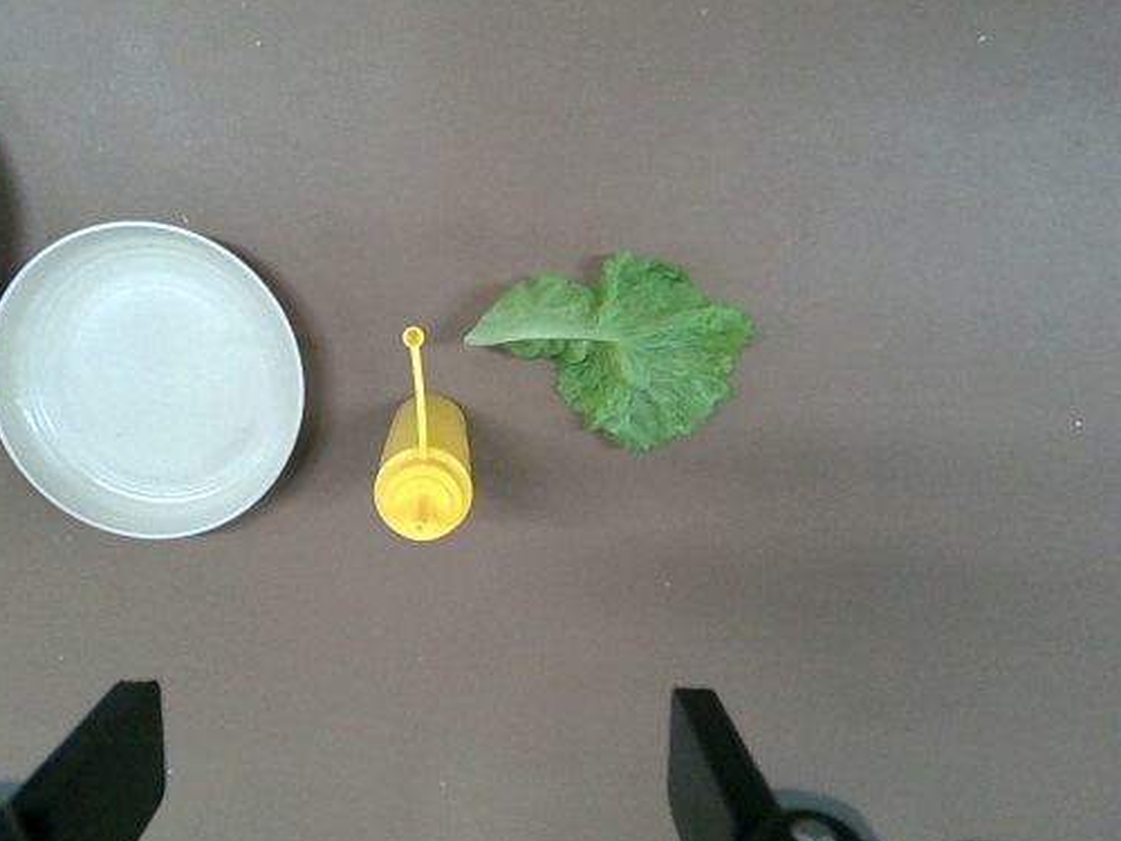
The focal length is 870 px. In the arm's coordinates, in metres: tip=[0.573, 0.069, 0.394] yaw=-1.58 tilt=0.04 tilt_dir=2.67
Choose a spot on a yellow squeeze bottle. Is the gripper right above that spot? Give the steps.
Yellow squeeze bottle: at (422, 478)
Going straight down, the gripper lands at: (470, 389)
Error right in the picture ≈ -0.019 m
Error up in the picture ≈ -0.020 m
Picture right, in the arm's axes = (cos(yaw), sin(yaw)) = (cos(-1.58), sin(-1.58)) = (-0.009, -1.000)
Picture up, in the arm's axes = (-sin(yaw), cos(yaw)) = (1.000, -0.009)
Move = error right × picture right + error up × picture up = -0.019 × (-0.009, -1.000) + (-0.020) × (1.000, -0.009) = (-0.020, 0.019) m
Goal = tip + move = (0.573, 0.069) + (-0.020, 0.019) = (0.553, 0.088) m
Distance to move = √((-0.020)² + 0.019²) = 0.028 m
Lined up (within 0.02 m)? 0.028 ≥ 0.02, so no
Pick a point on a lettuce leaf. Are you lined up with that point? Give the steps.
Lettuce leaf: at (642, 348)
Going straight down, the gripper lands at: (470, 389)
Error right in the picture ≈ 0.106 m
Error up in the picture ≈ 0.027 m
Picture right, in the arm's axes = (cos(yaw), sin(yaw)) = (cos(-1.58), sin(-1.58)) = (-0.009, -1.000)
Picture up, in the arm's axes = (-sin(yaw), cos(yaw)) = (1.000, -0.009)
Move = error right × picture right + error up × picture up = 0.106 × (-0.009, -1.000) + 0.027 × (1.000, -0.009) = (0.026, -0.106) m
Goal = tip + move = (0.573, 0.069) + (0.026, -0.106) = (0.599, -0.037) m
Distance to move = √(0.026² + (-0.106)²) = 0.109 m
Lined up (within 0.02 m)? 0.109 ≥ 0.02, so no
